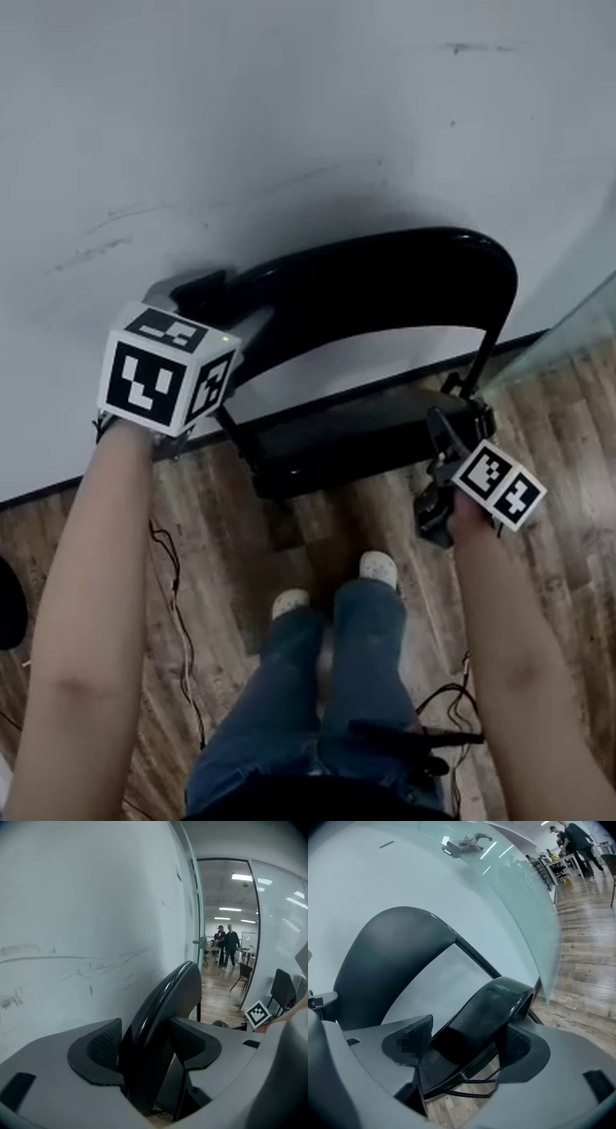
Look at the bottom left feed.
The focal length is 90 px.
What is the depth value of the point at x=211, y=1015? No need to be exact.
about 125 centimeters

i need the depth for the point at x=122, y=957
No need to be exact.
about 15 centimeters

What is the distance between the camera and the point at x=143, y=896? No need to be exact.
about 16 centimeters

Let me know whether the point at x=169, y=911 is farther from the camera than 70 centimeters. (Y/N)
N

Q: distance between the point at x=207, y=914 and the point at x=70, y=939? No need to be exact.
about 624 centimeters

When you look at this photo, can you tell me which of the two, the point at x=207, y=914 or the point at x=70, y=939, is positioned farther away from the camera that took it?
the point at x=207, y=914

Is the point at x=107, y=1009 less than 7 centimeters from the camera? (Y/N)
N

